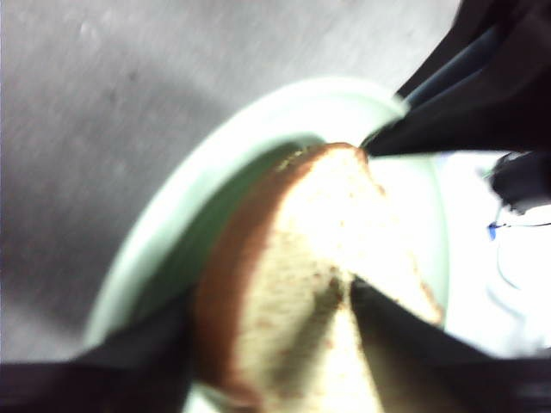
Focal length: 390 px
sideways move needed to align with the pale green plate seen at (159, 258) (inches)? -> left 1.3
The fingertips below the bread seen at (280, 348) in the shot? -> no
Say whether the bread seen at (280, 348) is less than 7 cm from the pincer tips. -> yes
